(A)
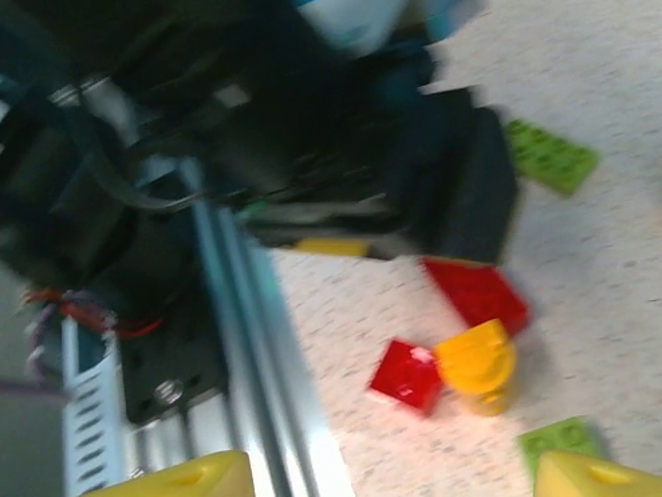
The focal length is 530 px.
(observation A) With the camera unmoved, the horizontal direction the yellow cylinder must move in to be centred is left.
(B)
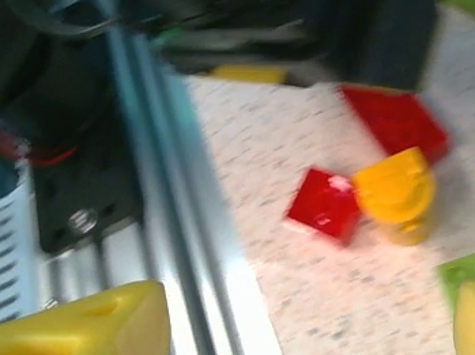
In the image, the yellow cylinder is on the right.
